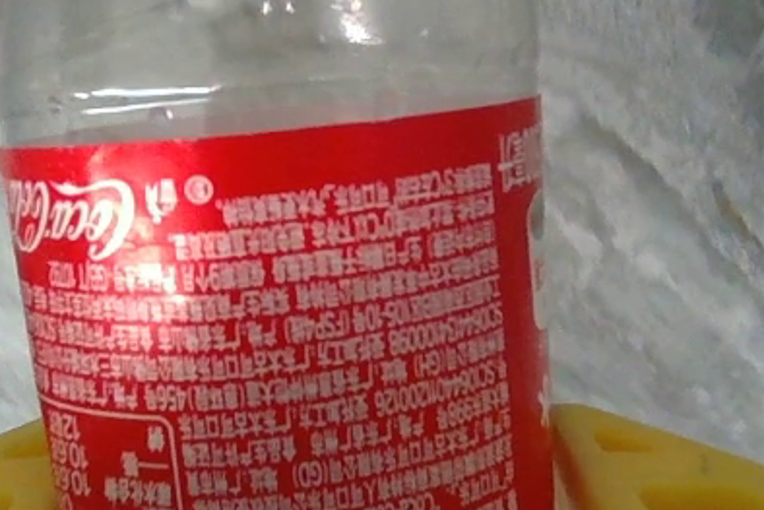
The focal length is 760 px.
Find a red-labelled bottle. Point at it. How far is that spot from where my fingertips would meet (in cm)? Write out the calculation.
Where the fingertips would meet: pixel (327, 450), depth ≈ 9.3 cm
Red-labelled bottle: pixel (278, 183), depth ≈ 5.7 cm
Forward = object depth - fingertip depth = 5.7 - 9.3 = -3.6 cm
Right of the fingertips ≈ -0.4 cm
Down from the fingertips ≈ -3.4 cm
Total distance = sqrt(forward^2 + right^2 + down^2) = sqrt((-3.6)^2 + (-0.4)^2 + (-3.4)^2) = 5.0 cm
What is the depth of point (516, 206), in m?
0.067
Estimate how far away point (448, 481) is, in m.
0.063
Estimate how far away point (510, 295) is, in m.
0.066
